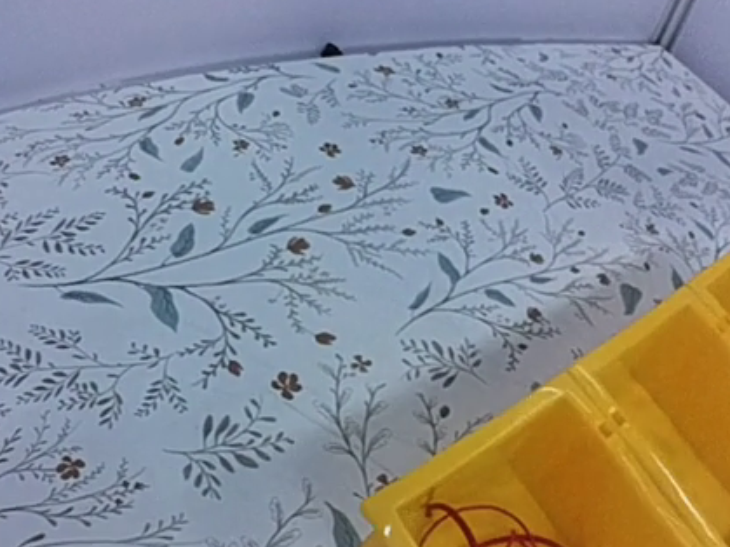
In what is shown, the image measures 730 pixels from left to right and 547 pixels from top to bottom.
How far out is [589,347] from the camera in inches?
15.00

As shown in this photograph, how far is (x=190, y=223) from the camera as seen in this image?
1.284 ft

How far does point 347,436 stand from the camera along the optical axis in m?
0.313

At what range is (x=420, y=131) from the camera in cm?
50.1

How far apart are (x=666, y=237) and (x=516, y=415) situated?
31.6 cm

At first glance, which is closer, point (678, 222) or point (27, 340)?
point (27, 340)

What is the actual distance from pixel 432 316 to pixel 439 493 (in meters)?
0.149

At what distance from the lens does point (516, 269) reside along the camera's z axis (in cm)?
41.5

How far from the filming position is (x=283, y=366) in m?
0.333

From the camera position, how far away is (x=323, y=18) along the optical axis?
0.563 meters

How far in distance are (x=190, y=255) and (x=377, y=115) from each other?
221 millimetres

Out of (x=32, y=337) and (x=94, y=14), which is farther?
(x=94, y=14)

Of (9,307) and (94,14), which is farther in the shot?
(94,14)

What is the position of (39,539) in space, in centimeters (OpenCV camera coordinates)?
(-16.1, 13.1, 24.3)

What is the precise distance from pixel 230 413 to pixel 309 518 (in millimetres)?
71

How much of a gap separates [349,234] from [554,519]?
0.750 ft

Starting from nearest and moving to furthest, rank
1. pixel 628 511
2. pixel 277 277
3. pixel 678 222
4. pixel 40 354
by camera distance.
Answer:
pixel 628 511 → pixel 40 354 → pixel 277 277 → pixel 678 222

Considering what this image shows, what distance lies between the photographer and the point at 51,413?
0.287 meters

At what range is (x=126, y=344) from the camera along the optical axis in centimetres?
32.4

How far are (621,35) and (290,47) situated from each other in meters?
0.518

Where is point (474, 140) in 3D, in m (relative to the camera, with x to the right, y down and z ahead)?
(0.096, -0.117, 0.508)

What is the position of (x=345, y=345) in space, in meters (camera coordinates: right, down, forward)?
(-0.011, 0.043, 0.350)

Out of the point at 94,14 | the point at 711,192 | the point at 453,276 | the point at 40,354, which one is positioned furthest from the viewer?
the point at 711,192
